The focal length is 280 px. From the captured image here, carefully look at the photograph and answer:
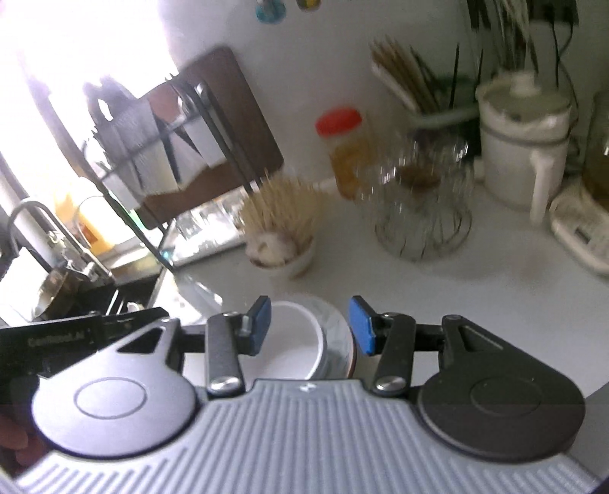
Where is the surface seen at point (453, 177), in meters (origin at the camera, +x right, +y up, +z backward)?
(0.216, 0.083, -0.374)

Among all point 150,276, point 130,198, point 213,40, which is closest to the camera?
point 213,40

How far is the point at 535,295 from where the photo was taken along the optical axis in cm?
28.3

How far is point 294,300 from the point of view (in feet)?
1.27

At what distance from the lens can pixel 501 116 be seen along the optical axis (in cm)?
31.4

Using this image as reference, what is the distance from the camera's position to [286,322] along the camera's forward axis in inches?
13.27

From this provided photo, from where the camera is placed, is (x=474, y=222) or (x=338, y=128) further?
(x=338, y=128)

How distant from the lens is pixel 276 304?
33.3 centimetres

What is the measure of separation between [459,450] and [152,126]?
1.742 feet

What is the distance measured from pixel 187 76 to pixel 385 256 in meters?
0.48

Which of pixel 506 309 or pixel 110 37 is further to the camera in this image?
pixel 110 37

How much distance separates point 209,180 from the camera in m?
0.53

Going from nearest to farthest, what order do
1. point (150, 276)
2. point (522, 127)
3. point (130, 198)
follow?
point (522, 127), point (130, 198), point (150, 276)

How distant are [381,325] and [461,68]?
0.61m

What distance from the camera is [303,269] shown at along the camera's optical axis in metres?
0.46

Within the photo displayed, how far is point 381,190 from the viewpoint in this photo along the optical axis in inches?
15.22

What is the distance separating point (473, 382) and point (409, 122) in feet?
1.67

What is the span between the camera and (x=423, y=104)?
445mm

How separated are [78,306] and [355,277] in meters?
1.05

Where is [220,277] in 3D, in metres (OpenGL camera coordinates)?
(-0.181, -0.092, -0.553)

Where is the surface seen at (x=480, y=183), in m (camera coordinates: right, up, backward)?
(0.335, 0.097, -0.468)

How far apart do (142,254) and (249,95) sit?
0.59 m

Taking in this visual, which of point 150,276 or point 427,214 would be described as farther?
point 150,276
